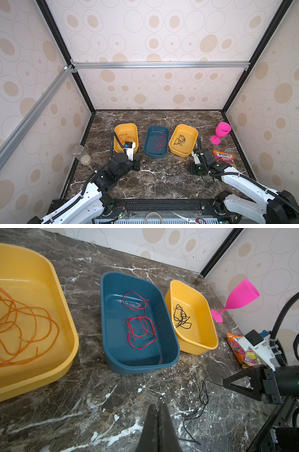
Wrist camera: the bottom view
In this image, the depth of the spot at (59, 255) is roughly 36 centimeters.
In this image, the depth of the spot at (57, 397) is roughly 21 centimeters.
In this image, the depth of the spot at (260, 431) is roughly 35 centimeters.
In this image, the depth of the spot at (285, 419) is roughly 41 centimeters.
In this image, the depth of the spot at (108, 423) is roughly 22 centimeters.
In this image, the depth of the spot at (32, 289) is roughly 28 centimeters.
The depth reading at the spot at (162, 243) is 57 centimeters.
